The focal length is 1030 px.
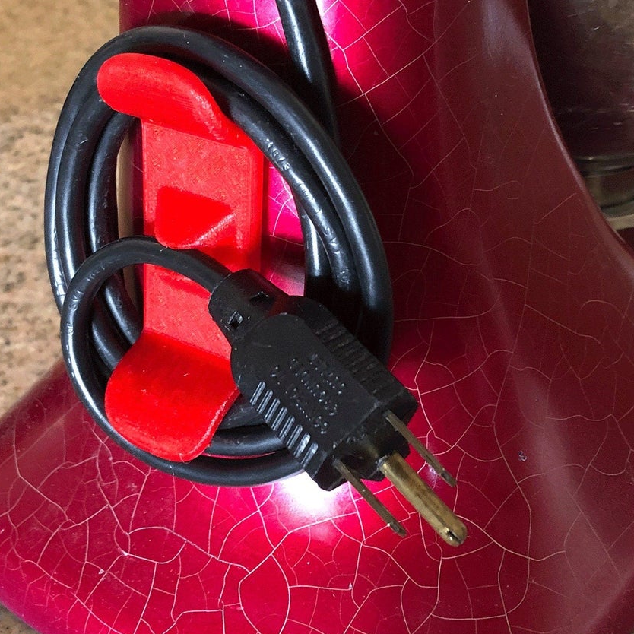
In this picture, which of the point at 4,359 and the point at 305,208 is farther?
the point at 4,359

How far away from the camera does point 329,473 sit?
23 centimetres

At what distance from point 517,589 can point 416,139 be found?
134 millimetres

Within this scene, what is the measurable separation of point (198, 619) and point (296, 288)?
0.34ft

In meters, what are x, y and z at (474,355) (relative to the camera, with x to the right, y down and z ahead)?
(0.05, 0.01, 0.31)

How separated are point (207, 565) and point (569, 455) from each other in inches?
4.6

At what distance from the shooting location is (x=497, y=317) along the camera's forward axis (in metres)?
0.32

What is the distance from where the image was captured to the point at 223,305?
0.85 feet

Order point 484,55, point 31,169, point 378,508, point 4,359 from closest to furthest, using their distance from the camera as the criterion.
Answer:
1. point 378,508
2. point 484,55
3. point 4,359
4. point 31,169

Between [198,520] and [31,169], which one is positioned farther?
[31,169]

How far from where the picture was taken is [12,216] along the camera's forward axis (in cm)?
55

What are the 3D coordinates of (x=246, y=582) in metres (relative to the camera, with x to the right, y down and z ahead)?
(-0.02, 0.08, 0.32)

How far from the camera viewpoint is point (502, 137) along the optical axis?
1.01 feet

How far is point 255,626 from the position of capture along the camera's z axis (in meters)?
0.31

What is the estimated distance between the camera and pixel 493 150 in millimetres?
307

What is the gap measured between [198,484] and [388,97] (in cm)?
13

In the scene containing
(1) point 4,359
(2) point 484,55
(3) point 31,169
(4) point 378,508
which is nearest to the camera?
(4) point 378,508

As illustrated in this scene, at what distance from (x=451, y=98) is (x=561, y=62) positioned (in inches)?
3.0

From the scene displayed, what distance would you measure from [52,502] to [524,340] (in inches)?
6.5

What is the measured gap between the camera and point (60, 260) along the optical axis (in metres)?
0.31

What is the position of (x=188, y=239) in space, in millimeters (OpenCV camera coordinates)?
(-36, -22, 287)

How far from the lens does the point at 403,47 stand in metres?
0.27
